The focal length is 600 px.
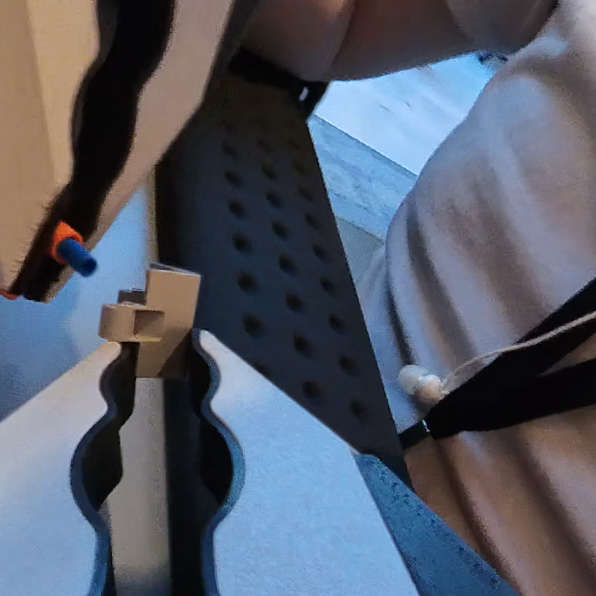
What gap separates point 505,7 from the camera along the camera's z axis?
0.364 metres

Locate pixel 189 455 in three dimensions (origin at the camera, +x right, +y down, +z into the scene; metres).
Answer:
(-0.033, 0.049, 0.177)

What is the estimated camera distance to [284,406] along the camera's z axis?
0.350 ft

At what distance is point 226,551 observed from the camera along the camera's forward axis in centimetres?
7.4

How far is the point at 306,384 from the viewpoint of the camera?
0.227m

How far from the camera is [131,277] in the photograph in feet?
0.750

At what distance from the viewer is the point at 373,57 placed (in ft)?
1.308

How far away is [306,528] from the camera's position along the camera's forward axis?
8.0 centimetres

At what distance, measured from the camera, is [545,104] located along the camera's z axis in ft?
0.979

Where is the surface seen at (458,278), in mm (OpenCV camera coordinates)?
(68, -5, 300)

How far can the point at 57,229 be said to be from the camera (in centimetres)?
12.3

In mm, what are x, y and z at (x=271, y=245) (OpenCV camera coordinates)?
(-14, -20, 269)
